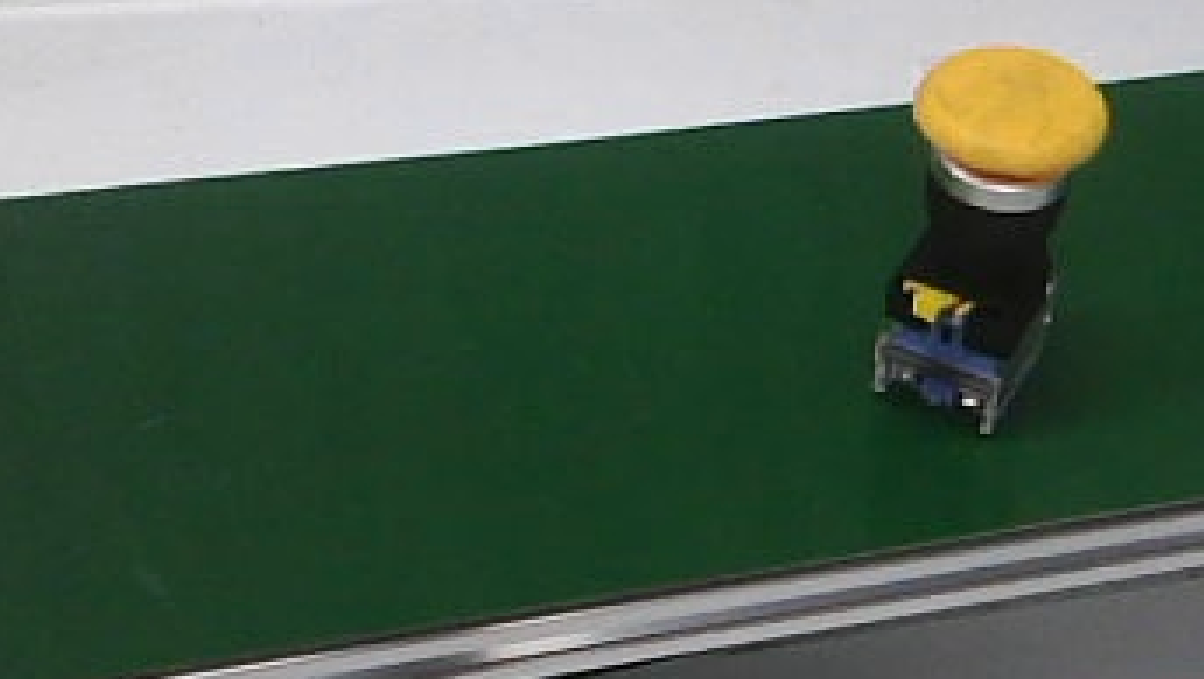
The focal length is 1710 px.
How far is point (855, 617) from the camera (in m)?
0.369
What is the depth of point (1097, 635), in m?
0.439
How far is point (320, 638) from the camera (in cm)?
33.6
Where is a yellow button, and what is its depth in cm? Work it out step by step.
Pixel: (1009, 113)
Opposite edges: (918, 113), (1107, 113)
Size in the image = 1107 - 918 = 189 px
Actual size ~ 3.7 cm
Depth = focal length * actual size / size in the image = 1710 * 3.7 / 189 = 33.5 cm
